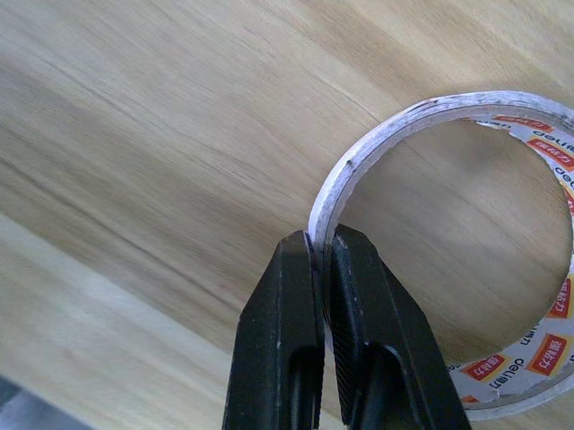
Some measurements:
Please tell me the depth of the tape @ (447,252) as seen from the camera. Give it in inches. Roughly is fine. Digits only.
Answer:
4
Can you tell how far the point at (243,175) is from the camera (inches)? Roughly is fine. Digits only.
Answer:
4
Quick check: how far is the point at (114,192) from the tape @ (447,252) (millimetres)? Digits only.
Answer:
105
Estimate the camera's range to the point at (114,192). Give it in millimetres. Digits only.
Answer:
109
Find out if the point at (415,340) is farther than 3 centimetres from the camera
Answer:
yes
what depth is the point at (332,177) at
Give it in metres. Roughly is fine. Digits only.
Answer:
0.10
